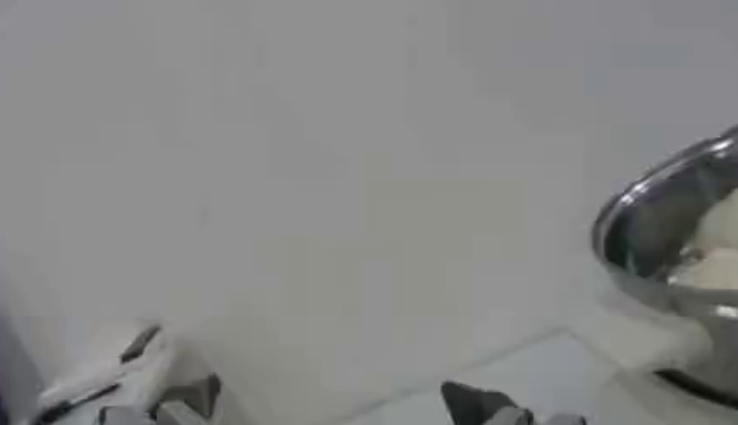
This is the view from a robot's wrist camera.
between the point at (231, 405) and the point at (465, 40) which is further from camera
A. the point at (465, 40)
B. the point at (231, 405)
B.
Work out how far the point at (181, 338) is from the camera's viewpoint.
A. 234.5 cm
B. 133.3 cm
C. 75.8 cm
C.
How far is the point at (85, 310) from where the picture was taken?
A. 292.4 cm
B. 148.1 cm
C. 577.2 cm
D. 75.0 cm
D.
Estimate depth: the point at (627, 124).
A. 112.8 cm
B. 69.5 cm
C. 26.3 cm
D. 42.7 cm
B.
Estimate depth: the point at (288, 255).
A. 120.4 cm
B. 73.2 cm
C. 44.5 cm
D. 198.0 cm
B.
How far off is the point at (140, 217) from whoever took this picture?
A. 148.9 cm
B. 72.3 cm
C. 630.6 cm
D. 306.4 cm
B.
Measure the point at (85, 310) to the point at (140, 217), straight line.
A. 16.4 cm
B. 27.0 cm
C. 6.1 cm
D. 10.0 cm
A.
